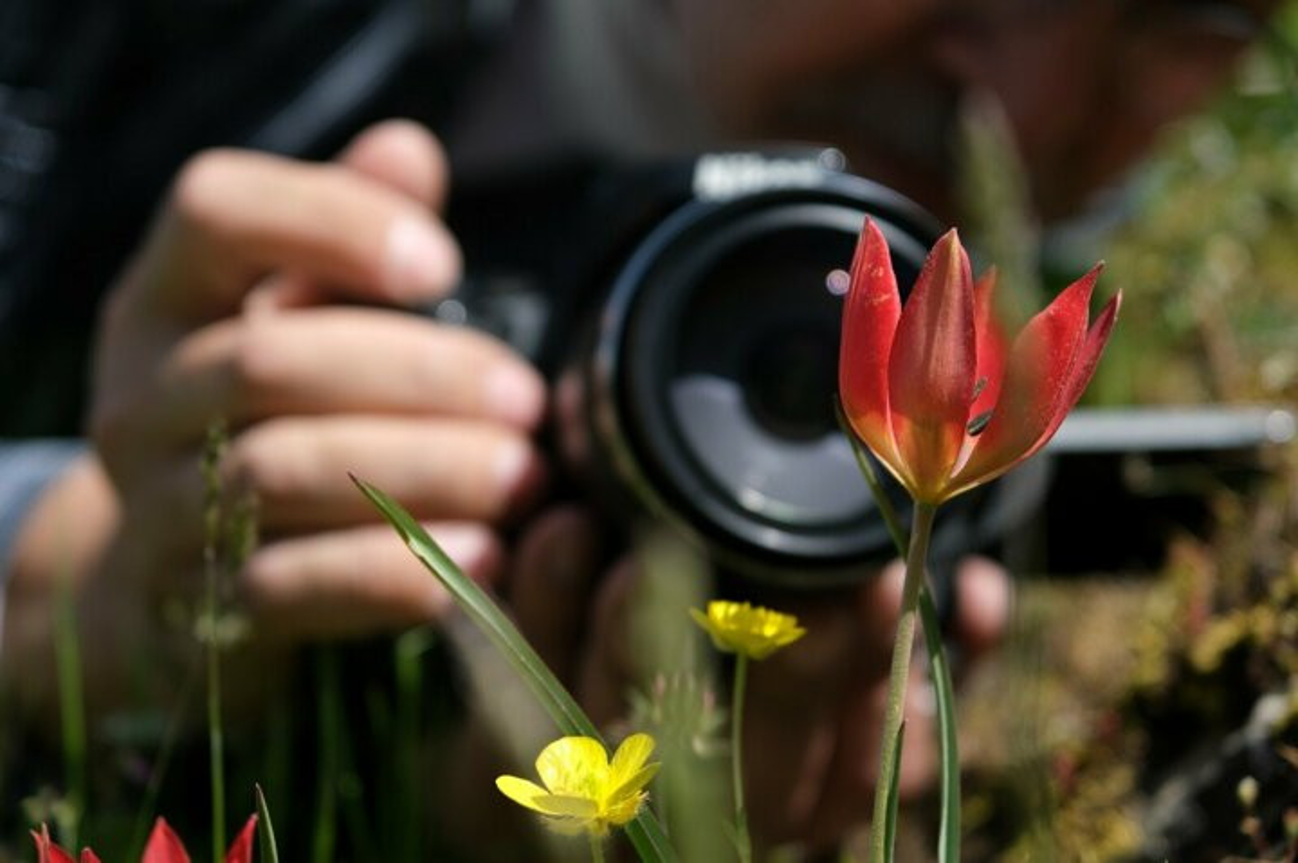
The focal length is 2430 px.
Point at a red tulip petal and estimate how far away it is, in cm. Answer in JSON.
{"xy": [932, 368], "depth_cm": 33.4}
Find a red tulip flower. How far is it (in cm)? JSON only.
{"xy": [958, 370], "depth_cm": 33.3}
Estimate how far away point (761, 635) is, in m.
0.37
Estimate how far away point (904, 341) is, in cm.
33.5
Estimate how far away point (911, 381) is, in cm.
33.4
